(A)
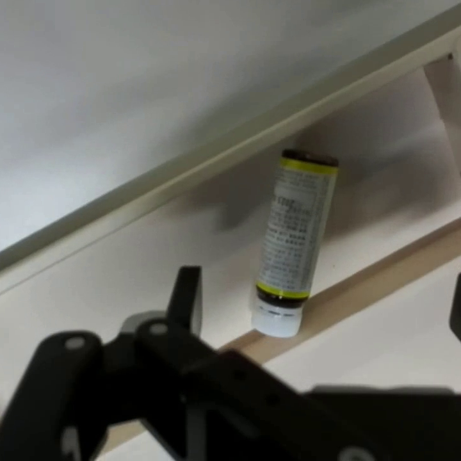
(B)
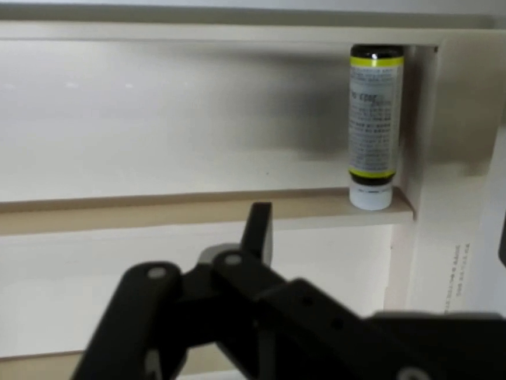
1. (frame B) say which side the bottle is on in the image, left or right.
right
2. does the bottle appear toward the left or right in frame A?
right
